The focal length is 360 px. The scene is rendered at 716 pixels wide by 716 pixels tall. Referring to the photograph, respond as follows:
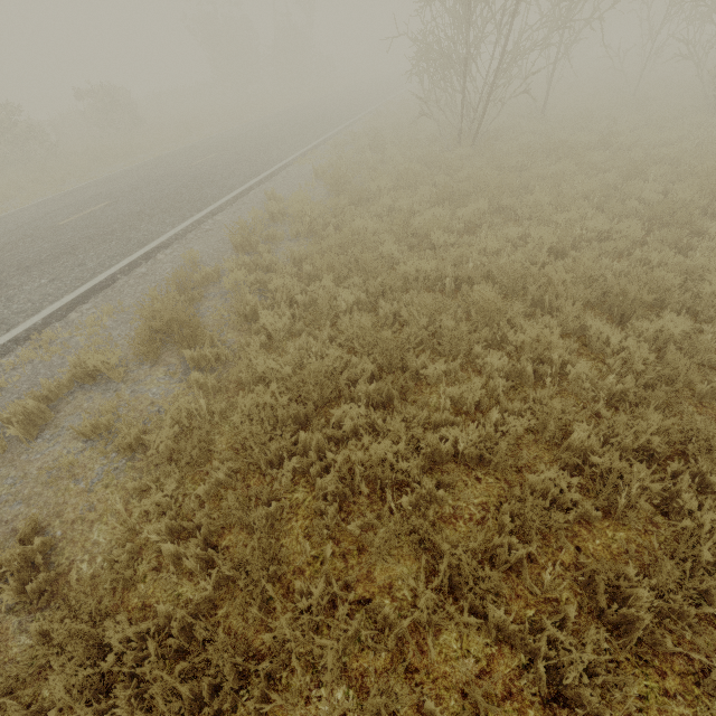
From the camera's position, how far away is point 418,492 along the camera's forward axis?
3377 millimetres

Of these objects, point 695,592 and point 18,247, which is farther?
point 18,247

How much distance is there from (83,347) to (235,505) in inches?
170

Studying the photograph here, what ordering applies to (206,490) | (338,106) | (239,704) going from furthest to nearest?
(338,106), (206,490), (239,704)

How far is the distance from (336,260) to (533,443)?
172 inches

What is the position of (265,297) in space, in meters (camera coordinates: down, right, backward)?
(-1.12, -1.69, -6.57)

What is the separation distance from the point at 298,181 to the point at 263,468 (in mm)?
10812

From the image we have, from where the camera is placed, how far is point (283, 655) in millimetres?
2486

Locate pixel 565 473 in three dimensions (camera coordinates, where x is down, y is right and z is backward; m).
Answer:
(1.03, 1.84, -3.17)

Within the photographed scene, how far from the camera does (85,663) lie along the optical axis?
8.39 ft

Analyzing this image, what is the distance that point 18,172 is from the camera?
53.4ft

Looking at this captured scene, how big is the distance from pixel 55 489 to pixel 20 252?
7575mm

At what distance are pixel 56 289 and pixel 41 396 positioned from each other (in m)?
3.37

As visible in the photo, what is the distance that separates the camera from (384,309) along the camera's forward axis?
5562 millimetres

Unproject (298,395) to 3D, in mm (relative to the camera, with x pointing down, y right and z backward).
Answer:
(462, -737, -4410)

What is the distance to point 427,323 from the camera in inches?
211

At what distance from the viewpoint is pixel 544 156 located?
429 inches

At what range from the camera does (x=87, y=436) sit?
169 inches

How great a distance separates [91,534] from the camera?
353cm

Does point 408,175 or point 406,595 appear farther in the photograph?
point 408,175

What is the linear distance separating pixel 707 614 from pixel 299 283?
6.23m

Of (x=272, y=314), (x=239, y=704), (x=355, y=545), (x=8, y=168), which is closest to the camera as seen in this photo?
(x=239, y=704)

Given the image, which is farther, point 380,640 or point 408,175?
point 408,175
